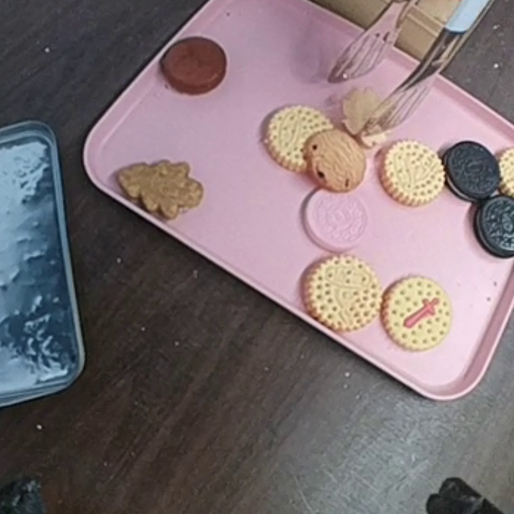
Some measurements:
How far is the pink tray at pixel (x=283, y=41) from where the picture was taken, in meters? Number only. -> 0.357
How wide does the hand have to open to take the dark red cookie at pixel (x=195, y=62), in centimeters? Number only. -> 4.6
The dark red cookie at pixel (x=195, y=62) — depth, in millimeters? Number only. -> 332
